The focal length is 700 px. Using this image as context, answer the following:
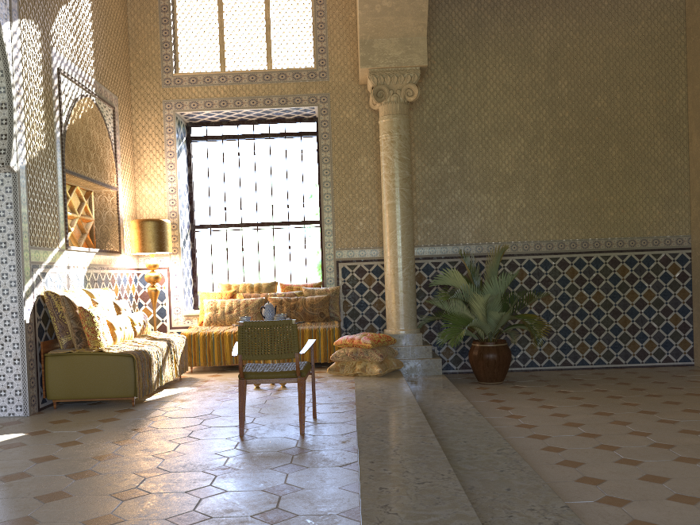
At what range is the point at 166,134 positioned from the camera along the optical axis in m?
13.9

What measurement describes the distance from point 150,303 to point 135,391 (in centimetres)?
484

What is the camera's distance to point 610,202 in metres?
13.8

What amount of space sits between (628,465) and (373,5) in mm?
8745

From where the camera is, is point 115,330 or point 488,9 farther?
point 488,9

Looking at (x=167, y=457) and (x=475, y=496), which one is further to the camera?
(x=167, y=457)

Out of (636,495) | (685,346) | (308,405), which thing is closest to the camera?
(636,495)

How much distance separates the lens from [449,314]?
13.0 meters

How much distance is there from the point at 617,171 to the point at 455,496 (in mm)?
10381

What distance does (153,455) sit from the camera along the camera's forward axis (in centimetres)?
661

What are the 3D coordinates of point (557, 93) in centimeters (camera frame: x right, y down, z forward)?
(403, -327, 1389)

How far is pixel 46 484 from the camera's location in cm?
575

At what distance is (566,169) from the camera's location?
1386 cm

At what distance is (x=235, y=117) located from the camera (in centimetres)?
1458

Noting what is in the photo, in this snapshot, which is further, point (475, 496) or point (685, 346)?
point (685, 346)

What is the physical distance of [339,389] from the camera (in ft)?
33.1

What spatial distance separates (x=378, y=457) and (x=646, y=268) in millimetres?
9498

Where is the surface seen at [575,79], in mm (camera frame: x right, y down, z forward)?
(4374, -3531, 13890)

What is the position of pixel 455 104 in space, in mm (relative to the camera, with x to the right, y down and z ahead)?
(2061, -3069, 13883)

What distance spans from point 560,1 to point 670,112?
9.88 ft

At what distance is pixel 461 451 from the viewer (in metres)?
7.11

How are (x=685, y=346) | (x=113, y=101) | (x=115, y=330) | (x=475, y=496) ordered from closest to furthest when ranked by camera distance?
(x=475, y=496) < (x=115, y=330) < (x=113, y=101) < (x=685, y=346)

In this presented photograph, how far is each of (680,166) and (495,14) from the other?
15.2ft
